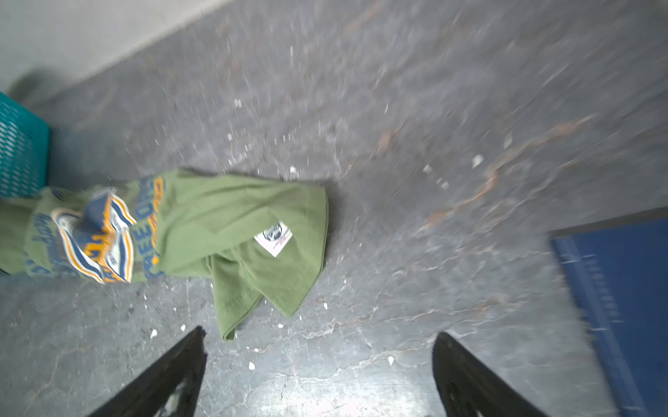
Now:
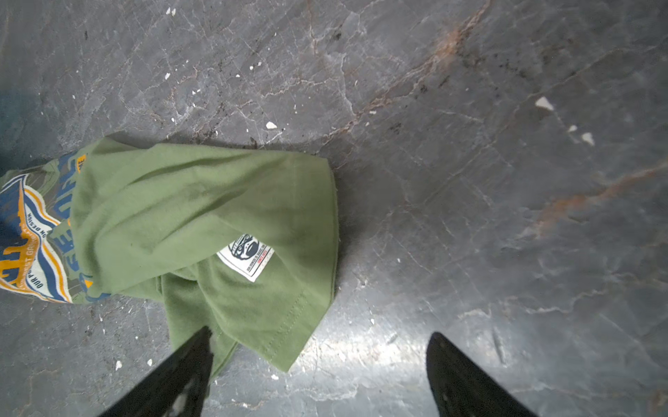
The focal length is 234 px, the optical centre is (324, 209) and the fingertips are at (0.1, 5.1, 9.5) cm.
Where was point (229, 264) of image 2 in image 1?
[262, 244]
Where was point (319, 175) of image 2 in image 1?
[320, 195]
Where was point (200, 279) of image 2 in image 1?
[240, 255]
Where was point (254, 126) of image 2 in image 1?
[282, 169]
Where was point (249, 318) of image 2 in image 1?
[270, 278]
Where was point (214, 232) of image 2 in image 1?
[261, 219]
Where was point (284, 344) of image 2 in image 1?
[289, 298]
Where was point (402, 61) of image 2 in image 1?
[365, 143]
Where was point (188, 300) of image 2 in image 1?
[228, 271]
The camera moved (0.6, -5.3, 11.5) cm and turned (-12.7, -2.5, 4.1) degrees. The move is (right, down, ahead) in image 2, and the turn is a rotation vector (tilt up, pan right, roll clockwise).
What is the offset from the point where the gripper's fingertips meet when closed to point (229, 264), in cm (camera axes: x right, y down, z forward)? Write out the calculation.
Same point in image 1: (262, 244)
Lens distortion: small
Without the rotation = (262, 244) rotated by (12.7, 2.5, -4.1) degrees = (274, 196)
Parallax in y = 196 − 264 = -68 px
Pixels from centre = 196 − 209 = -13 px
Depth = (focal length × move down − pixels from centre × move ahead) ÷ parallax = (234 × (-5.3) − (-13) × 11.5) ÷ (-68) = (-1240.2 − (-149.5)) ÷ (-68) = -1090.7 ÷ (-68) = 16.0 cm
Right of the camera ≈ -6.5 cm
Down from the camera ≈ 3.5 cm
Offset = (right, down, depth) − fingertips = (-6.5, 3.5, 16.0) − (0.1, 5.1, 9.5) = (-6.6, -1.6, 6.5) cm
If I closed now, would that point be between the fingertips? no
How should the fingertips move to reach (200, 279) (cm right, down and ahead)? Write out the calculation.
Same point in image 1: (240, 255)
Lens distortion: small
Without the rotation = (240, 255) rotated by (12.7, 2.5, -4.1) degrees = (255, 208)
Parallax in y = 208 − 279 = -71 px
Pixels from centre = 208 − 209 = -1 px
Depth = (focal length × move down − pixels from centre × move ahead) ÷ parallax = (234 × (-5.3) − (-1) × 11.5) ÷ (-71) = (-1240.2 − (-11.5)) ÷ (-71) = -1228.7 ÷ (-71) = 17.3 cm
Right of the camera ≈ -9.1 cm
Down from the camera ≈ 4.9 cm
Offset = (right, down, depth) − fingertips = (-9.1, 4.9, 17.3) − (0.1, 5.1, 9.5) = (-9.2, -0.2, 7.8) cm
If I closed now, would that point be between the fingertips? no
